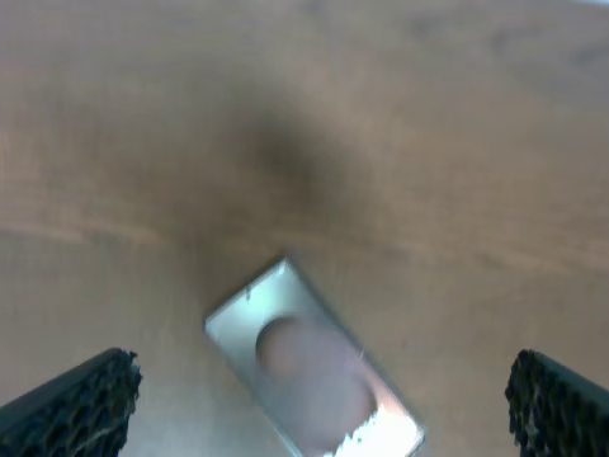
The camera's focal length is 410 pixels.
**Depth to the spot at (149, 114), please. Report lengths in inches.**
~13.7 in

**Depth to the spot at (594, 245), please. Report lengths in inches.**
~14.6 in

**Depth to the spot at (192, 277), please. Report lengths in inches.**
~12.2 in

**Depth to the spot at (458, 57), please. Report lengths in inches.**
~16.6 in

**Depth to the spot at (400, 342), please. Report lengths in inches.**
~12.4 in

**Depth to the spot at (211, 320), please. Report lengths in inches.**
~11.6 in

